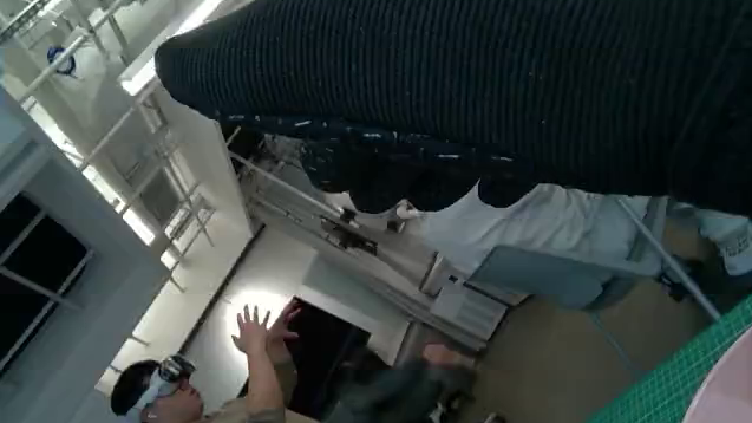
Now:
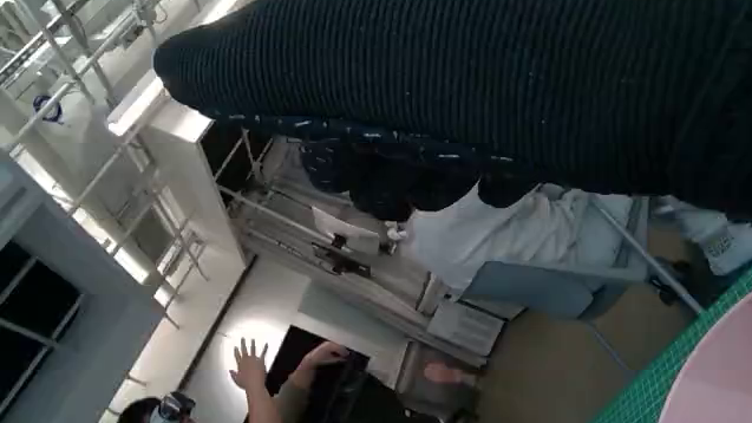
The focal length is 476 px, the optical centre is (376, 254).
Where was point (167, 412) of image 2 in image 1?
[166, 375]
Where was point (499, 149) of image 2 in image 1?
on the gripper
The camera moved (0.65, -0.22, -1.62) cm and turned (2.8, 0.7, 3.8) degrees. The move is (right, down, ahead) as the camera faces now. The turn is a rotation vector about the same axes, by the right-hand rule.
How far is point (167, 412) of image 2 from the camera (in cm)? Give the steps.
Same point in image 1: (166, 375)
Lens distortion: small
Without the rotation = (166, 375) rotated by (-2.8, -0.7, -3.8) degrees = (165, 415)
Disparity in y = 415 − 412 = 3 px, too small to triangulate
Depth by eye ≈ 122.8 cm
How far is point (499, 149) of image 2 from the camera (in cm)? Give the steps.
Same point in image 1: it moves with the camera, so can't triangulate
Depth by eye ≈ 8.1 cm
